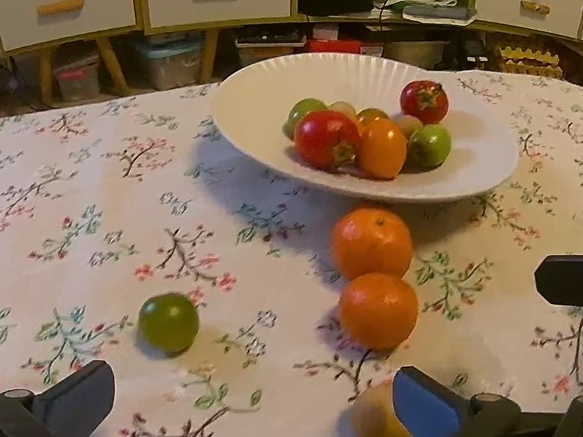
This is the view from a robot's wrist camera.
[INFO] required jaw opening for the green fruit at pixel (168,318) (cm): 2.7
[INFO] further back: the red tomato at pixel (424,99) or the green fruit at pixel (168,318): red tomato
